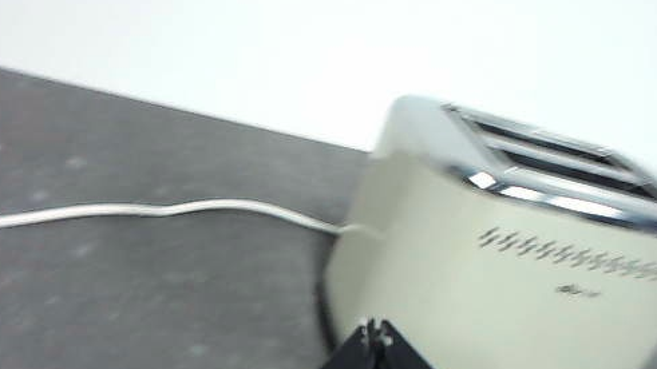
Q: please estimate depth for the toaster
A: 37.1 cm
Q: Lateral shift needed to align the end effector with the toaster?
A: right: 9.8 cm
